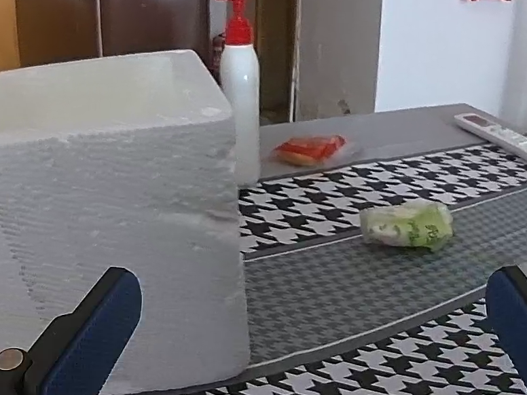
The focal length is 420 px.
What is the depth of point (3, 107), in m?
0.244
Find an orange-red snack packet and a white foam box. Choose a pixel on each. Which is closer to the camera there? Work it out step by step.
Orange-red snack packet: at (299, 151), depth ≈ 49.2 cm
White foam box: at (35, 179), depth ≈ 13.7 cm
Depths: 13.7 < 49.2
Closer to the camera: white foam box
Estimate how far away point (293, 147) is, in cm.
49.9
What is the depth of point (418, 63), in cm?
159.3
